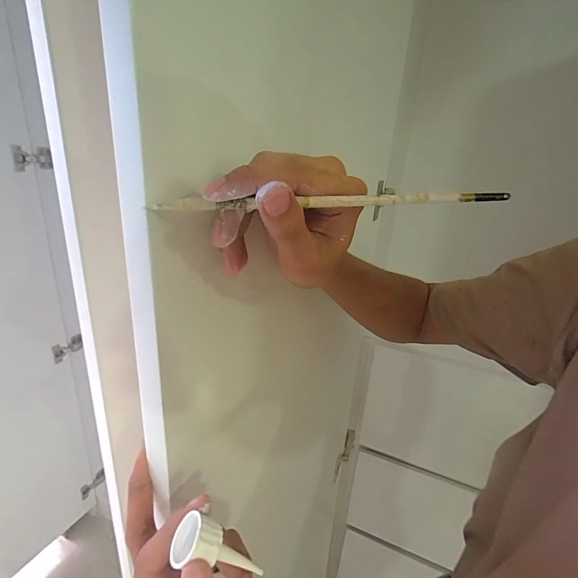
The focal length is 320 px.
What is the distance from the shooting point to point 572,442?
0.235 meters

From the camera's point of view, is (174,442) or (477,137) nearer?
(174,442)

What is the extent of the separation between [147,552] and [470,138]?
1178 mm

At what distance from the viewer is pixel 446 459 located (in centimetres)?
84.1

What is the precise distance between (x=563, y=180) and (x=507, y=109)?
1.130ft

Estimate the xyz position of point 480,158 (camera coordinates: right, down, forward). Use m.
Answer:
(0.625, -0.434, 1.031)

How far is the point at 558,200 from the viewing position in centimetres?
107.0

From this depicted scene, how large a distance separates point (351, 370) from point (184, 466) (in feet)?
2.048

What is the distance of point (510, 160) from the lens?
101.4 cm

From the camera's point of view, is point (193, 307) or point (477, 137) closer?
point (193, 307)

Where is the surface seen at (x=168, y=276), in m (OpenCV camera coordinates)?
(-0.065, -0.007, 0.172)

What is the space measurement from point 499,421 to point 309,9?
927 mm

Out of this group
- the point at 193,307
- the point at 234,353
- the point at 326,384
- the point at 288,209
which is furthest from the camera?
the point at 326,384

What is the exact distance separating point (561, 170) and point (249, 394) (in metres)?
1.228

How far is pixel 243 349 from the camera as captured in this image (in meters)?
0.258

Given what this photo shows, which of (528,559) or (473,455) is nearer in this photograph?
(528,559)

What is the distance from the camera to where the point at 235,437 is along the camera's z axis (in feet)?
0.939

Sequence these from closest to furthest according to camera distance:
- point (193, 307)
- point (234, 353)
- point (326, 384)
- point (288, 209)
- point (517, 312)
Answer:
point (288, 209) < point (193, 307) < point (234, 353) < point (517, 312) < point (326, 384)

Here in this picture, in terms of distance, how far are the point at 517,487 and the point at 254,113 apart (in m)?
0.511

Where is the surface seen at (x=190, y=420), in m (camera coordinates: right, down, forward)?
(-0.067, 0.086, 0.224)

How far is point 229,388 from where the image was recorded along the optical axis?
0.257m

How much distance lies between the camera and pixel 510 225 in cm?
115.6

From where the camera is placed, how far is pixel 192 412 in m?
0.224
